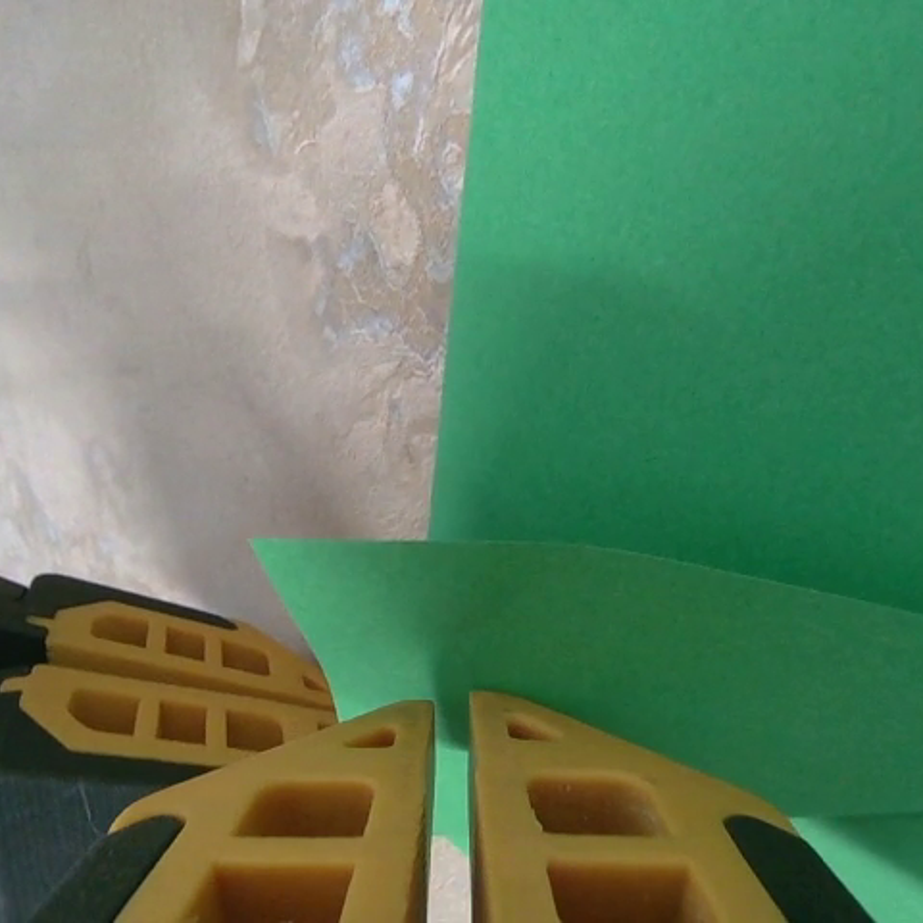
### in the cam frame, jaws up or down toward the green paper at x=758, y=322
Return JSON.
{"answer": "up"}

### Does the green paper at x=758, y=322 lie left or right of the jaws? Return JSON.
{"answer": "right"}

### What left-right and up-down translation of the end effector aligns it with the green sheet at x=845, y=710, leaving depth alone? Answer in centimetres. Return JSON. Positive means right and down.
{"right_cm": 4, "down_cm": -2}

